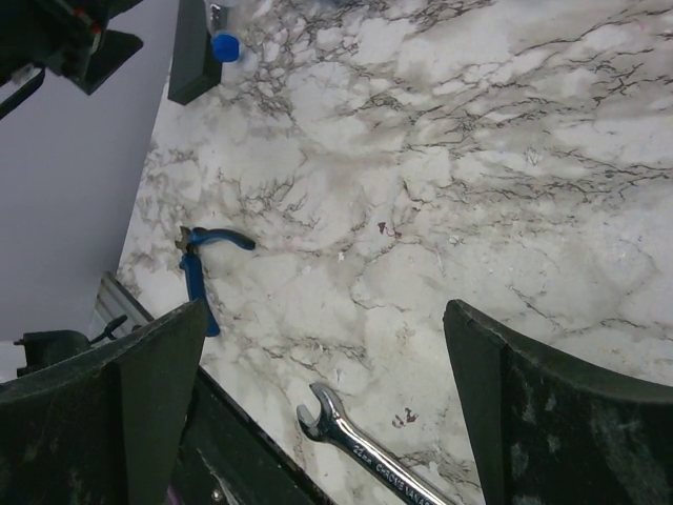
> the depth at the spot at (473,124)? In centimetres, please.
27.4 cm
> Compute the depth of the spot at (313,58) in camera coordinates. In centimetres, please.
40.2 cm
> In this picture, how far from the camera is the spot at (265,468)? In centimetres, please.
36.6 cm
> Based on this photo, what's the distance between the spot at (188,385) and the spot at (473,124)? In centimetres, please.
23.7 cm
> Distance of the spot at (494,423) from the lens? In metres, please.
0.101 m
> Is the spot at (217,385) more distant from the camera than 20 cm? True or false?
true
